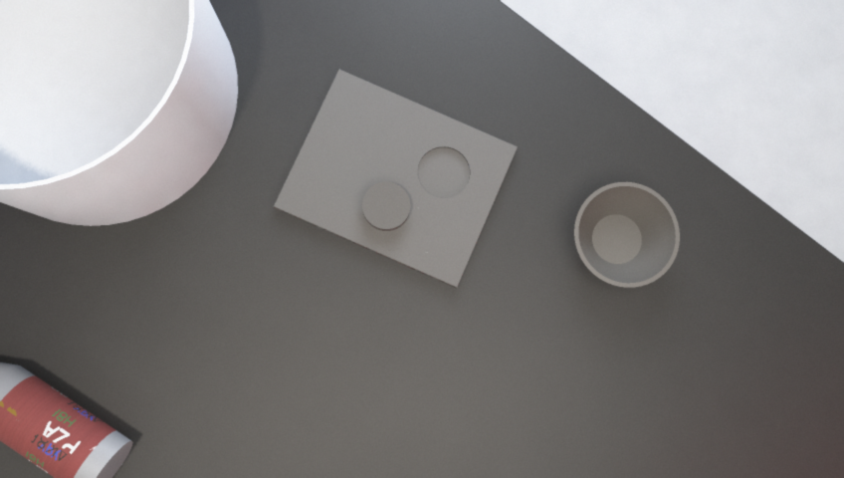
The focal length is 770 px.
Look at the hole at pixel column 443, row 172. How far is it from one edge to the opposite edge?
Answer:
Around 1.9 inches
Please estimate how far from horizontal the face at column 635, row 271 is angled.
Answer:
Around 56 deg
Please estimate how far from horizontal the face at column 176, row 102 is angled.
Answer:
Around 90 deg
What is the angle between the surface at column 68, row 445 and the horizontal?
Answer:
Around 12 deg
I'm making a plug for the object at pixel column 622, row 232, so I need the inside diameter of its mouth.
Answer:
Around 3.3 inches
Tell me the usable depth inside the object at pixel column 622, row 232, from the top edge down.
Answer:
Around 1.2 inches
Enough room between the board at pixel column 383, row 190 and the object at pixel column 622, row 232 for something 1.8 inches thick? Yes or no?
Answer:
Yes
